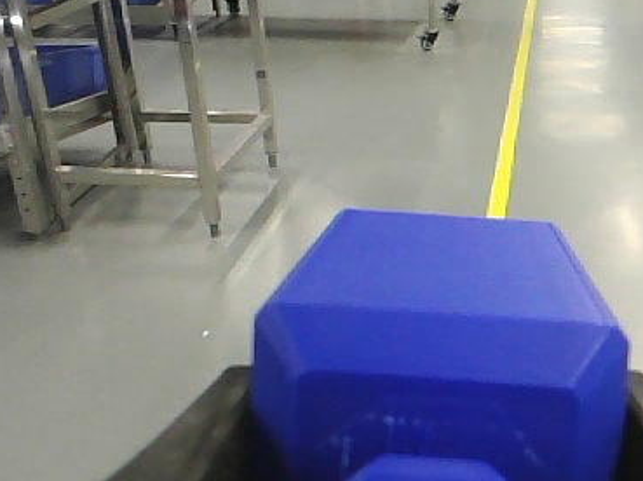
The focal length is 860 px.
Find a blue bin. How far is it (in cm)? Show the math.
Location: (441, 358)
Edges: (264, 433), (619, 444)
Size in the image = sqrt((619 - 264)**2 + (444 - 433)**2) = 355 px
Actual size ~ 4.2 cm
Depth = focal length * actual size / size in the image = 860 * 4.2 / 355 = 10.2 cm
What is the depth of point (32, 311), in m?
2.135
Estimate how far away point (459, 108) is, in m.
3.559
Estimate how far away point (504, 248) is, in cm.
13.4
